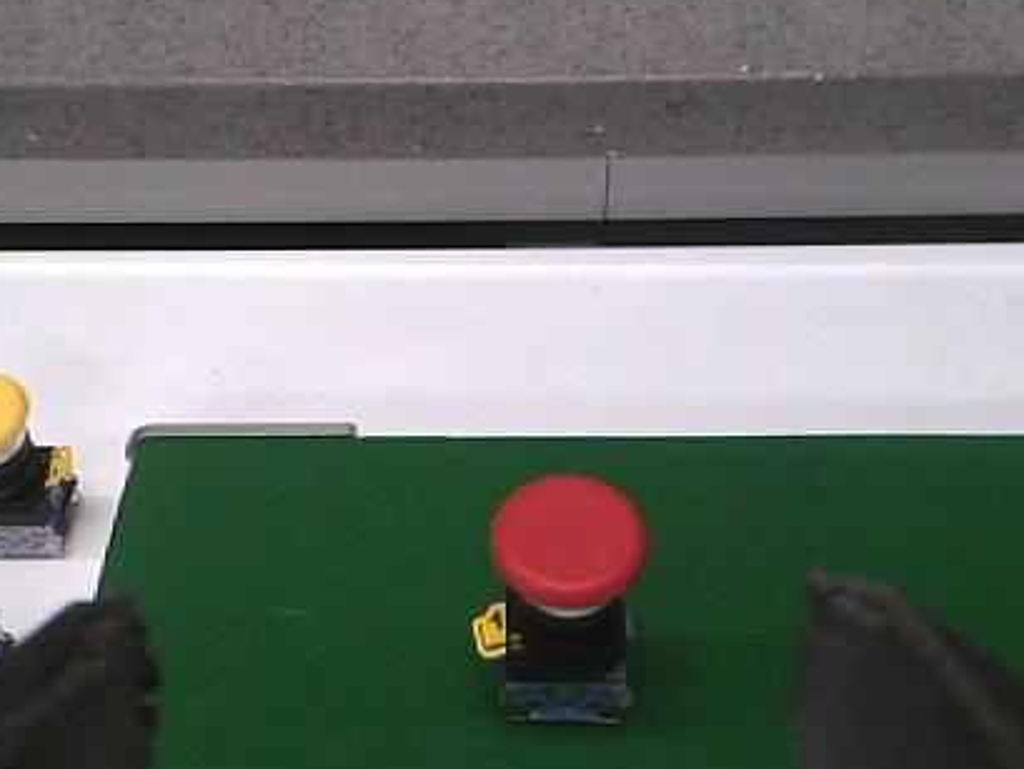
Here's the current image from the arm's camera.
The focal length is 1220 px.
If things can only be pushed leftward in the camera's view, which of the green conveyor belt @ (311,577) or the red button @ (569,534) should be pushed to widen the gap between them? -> the green conveyor belt
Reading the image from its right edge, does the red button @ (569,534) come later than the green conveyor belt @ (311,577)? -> no
